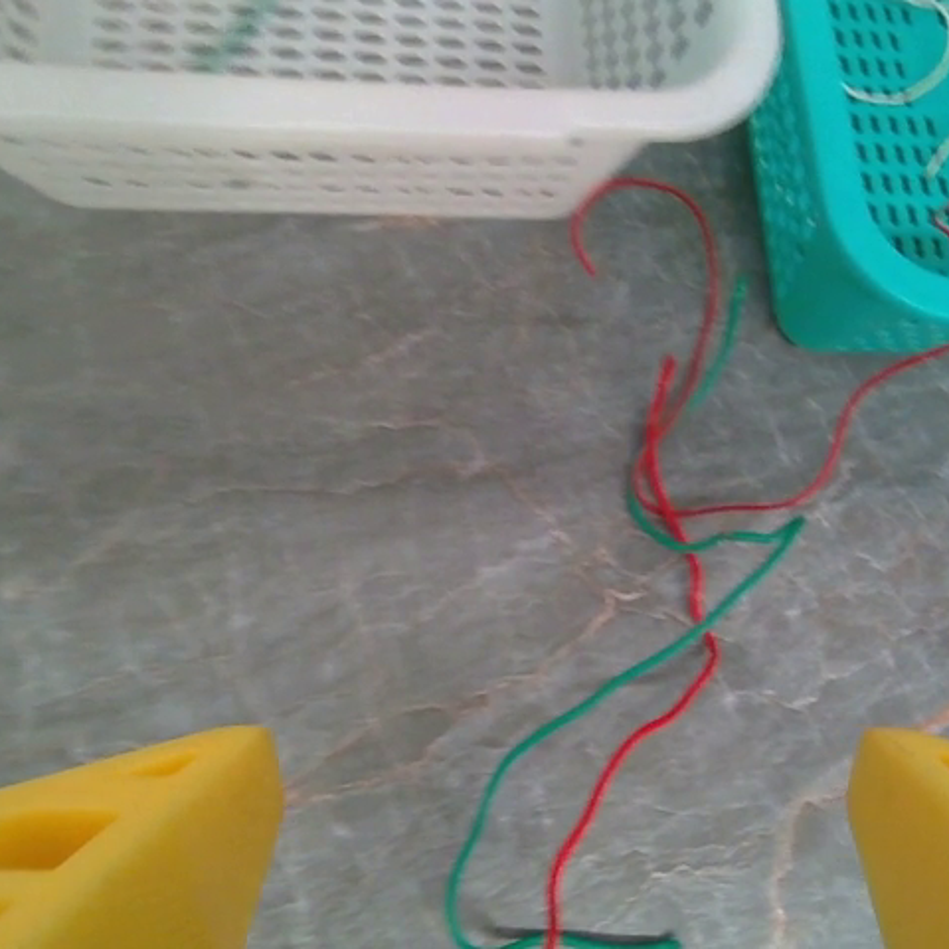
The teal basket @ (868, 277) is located 15.4 cm from the end effector's fingertips.
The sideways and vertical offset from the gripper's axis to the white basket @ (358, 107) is 5.0 cm left and 7.1 cm up.
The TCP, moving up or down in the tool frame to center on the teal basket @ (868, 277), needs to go 3.2 cm up.
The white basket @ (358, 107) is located 16.0 cm from the end effector's fingertips.
